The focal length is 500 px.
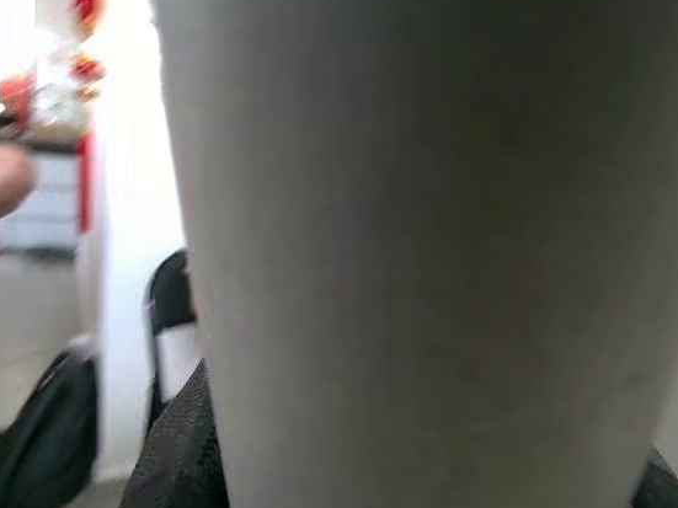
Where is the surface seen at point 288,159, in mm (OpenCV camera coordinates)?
(-5, -9, 48)

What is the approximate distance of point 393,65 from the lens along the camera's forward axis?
1.72 inches

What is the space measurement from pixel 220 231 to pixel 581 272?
38 mm

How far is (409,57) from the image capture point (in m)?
0.043

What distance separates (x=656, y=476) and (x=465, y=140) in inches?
2.15

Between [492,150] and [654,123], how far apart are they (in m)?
0.015

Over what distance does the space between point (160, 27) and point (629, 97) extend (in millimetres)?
45

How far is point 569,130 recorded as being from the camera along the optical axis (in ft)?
0.145

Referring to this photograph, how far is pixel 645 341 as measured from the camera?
0.055 meters

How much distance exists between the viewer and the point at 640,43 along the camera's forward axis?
0.042m

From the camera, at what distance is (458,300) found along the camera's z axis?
0.050 meters

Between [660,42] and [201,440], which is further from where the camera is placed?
[201,440]

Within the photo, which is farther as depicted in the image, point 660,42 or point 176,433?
point 176,433

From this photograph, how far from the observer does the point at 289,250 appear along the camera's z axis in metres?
0.052

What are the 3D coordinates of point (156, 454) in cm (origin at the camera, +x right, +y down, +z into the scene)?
(-2.3, 2.5, 6.3)

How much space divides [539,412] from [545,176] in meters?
0.026

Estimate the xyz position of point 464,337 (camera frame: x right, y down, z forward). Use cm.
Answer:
(1.3, 0.9, 5.1)

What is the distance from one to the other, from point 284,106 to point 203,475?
4.6 centimetres

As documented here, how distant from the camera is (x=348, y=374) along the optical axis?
5.5 centimetres

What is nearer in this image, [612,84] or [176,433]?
[612,84]

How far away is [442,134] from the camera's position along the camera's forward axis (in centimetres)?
4.5
